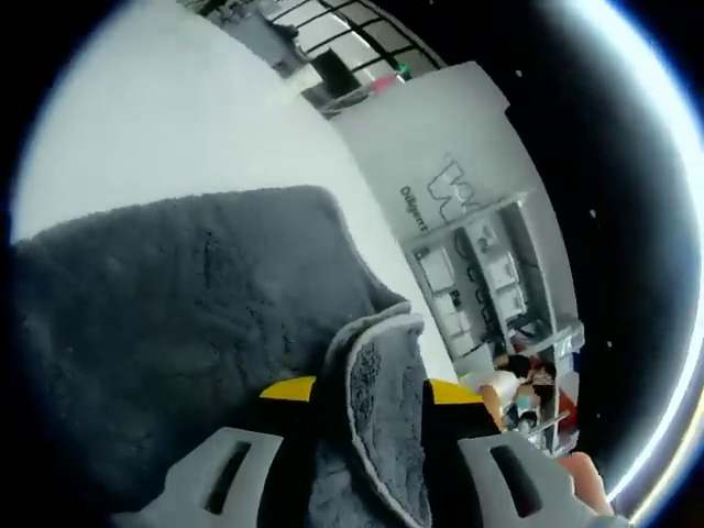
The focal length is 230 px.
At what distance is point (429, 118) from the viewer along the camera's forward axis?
207.7cm

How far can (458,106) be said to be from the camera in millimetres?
1964

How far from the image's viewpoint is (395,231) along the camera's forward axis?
8.450ft

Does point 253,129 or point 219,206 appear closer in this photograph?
point 219,206

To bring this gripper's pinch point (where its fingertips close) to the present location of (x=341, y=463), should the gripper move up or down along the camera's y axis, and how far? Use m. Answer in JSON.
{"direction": "down", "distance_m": 0.042}

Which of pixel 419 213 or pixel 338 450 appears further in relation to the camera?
pixel 419 213

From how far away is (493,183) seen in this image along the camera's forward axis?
2217 mm

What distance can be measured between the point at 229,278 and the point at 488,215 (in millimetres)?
2693

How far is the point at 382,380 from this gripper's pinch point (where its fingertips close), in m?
0.011

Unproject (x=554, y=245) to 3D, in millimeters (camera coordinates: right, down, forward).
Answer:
(2374, -360, 2185)

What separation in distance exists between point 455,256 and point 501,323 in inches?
36.14

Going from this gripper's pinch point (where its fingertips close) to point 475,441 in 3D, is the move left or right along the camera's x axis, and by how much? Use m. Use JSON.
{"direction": "right", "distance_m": 0.026}

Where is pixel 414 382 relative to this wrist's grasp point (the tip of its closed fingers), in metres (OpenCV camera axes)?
(0.028, 0.031, 0.042)

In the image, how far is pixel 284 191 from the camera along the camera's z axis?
0.178 meters

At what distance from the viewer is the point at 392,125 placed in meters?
2.167

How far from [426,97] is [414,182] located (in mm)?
1053

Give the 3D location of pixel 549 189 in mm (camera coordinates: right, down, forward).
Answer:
(2222, -1025, 2015)

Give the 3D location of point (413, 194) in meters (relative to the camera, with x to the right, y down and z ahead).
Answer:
(0.529, -0.891, 2.436)

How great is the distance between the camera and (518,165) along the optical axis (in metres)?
2.075

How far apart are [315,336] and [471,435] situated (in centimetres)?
10.5

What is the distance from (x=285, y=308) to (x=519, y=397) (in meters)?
1.649

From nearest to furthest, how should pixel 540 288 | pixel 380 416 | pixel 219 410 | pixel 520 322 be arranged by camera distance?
pixel 219 410, pixel 380 416, pixel 540 288, pixel 520 322

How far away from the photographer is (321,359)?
0.133m

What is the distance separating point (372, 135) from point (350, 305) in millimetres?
2557

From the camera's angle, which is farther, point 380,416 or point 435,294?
point 435,294

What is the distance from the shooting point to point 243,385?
77mm

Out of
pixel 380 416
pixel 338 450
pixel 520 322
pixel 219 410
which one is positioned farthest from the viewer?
pixel 520 322
